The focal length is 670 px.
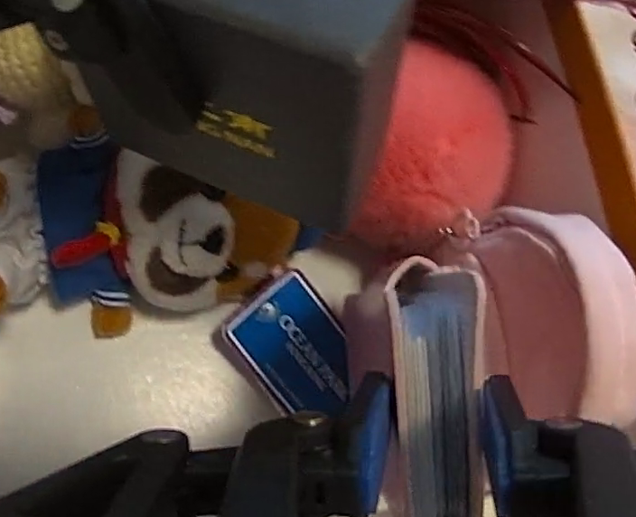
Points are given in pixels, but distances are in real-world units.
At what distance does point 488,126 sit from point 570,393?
99 millimetres

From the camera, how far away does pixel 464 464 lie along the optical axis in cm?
11.6

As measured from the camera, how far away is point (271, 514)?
0.229ft

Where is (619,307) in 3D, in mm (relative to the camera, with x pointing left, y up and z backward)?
(-76, -13, -158)

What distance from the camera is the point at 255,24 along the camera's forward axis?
0.11m

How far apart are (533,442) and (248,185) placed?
97mm

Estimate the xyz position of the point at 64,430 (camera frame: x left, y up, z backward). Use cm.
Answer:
(9.1, -6.1, -22.0)

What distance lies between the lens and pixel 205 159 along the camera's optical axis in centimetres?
15.9

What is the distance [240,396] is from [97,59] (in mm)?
152

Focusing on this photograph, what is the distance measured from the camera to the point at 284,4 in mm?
115

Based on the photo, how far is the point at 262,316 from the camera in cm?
24.4

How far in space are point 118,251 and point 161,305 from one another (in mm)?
25

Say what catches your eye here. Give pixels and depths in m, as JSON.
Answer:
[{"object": "orange-rimmed box", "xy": [621, 156], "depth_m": 0.186}]

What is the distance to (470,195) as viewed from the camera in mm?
220

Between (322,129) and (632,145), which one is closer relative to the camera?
(322,129)

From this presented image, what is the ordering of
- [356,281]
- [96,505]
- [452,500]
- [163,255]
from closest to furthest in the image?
[96,505], [452,500], [163,255], [356,281]

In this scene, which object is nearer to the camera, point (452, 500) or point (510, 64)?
point (452, 500)

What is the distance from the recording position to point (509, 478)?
8.6cm
